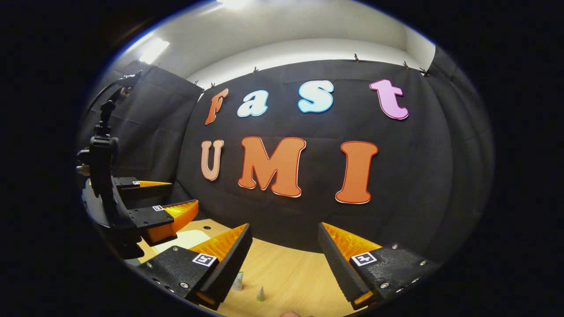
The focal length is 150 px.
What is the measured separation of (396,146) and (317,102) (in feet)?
1.33

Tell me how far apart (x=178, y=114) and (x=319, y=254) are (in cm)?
172.2

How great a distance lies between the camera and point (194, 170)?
3.229 feet

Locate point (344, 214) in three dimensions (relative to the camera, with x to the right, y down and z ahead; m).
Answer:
(0.263, 0.195, 0.533)

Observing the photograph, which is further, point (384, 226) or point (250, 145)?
point (250, 145)

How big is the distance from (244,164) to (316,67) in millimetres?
744

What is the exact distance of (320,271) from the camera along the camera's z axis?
0.47m

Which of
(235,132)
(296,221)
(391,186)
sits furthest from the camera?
(235,132)

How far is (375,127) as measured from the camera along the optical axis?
18.53 inches

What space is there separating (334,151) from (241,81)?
0.89 metres

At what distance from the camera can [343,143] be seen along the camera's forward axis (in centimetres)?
53.2

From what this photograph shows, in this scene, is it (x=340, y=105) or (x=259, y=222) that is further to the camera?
(x=259, y=222)

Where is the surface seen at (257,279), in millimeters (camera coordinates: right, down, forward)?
(-90, 481, 411)

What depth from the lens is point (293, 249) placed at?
2.272 ft

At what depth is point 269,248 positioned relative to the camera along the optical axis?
699mm

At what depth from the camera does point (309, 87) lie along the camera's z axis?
60.4cm

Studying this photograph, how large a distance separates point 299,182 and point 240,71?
1.17 m

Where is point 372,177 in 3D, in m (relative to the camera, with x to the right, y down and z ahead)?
(0.356, 0.021, 0.481)

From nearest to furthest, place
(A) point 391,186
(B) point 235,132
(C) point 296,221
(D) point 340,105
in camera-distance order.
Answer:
(A) point 391,186 < (D) point 340,105 < (C) point 296,221 < (B) point 235,132

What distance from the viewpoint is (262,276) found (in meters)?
0.44

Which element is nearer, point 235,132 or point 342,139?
point 342,139

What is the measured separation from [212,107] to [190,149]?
43.6 centimetres

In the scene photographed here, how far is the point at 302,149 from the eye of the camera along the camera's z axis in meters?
0.61
